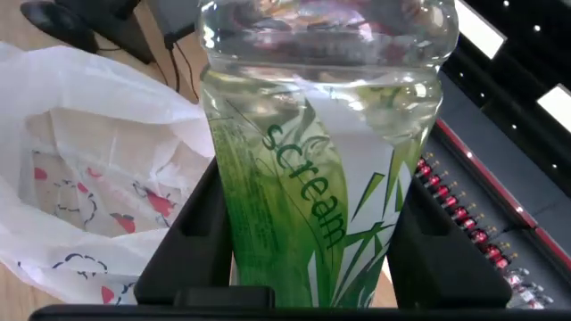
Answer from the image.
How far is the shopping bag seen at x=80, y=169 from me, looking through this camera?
Around 10.1 inches.
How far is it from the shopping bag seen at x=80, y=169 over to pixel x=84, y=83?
Around 3.2 inches.
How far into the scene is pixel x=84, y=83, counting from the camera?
Around 10.5 inches.
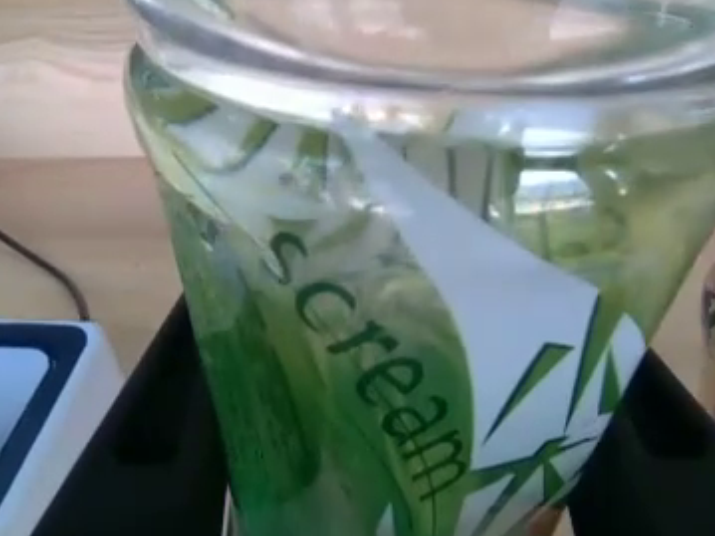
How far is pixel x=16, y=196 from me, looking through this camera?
Around 18.6 inches.
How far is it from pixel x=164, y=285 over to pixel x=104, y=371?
Around 5.3 inches.
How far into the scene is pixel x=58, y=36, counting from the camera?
Around 18.4 inches.
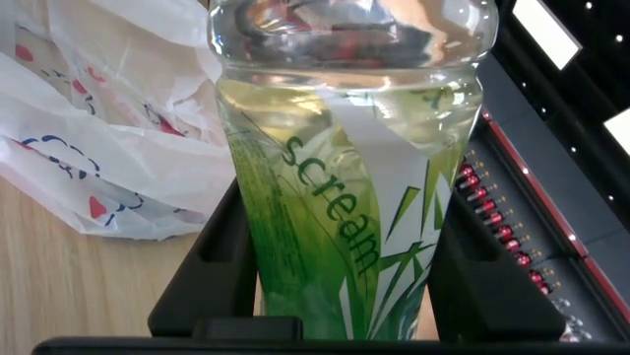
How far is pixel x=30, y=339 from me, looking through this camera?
Around 4.8 inches.
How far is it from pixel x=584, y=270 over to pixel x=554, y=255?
Around 5.2 inches.
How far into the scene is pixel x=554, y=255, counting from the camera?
Around 66.1 inches.
